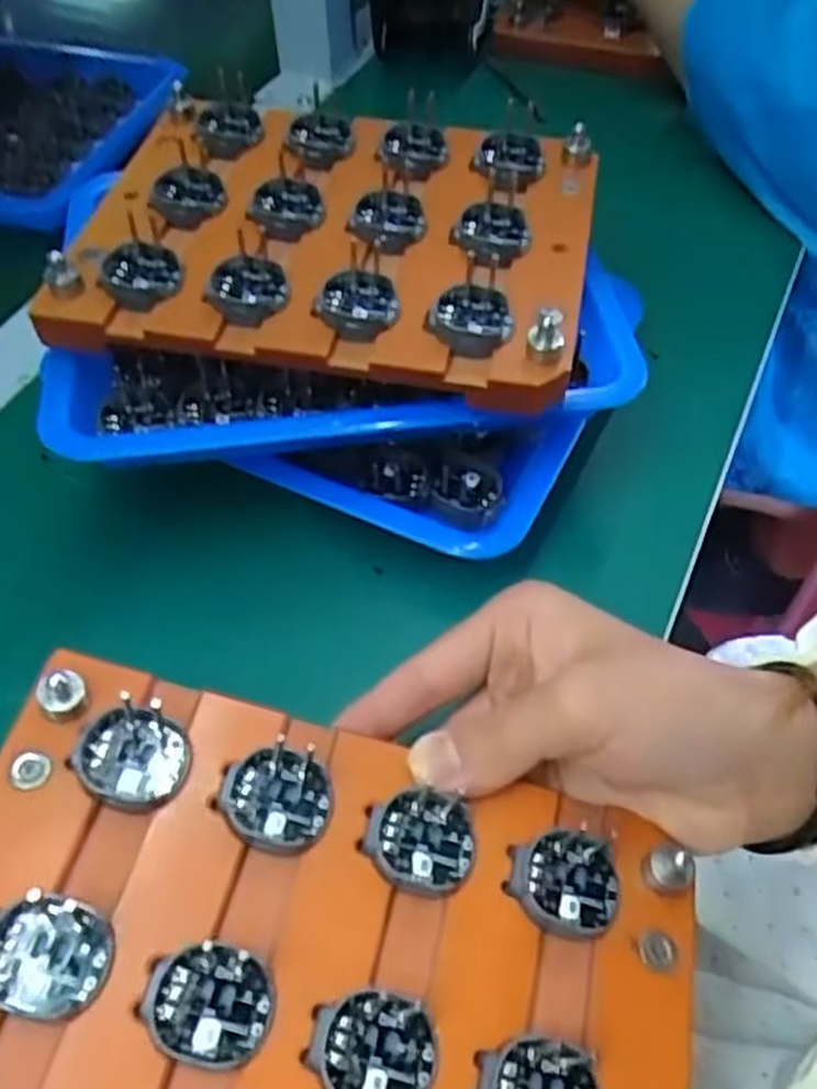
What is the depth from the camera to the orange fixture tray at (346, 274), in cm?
33.1
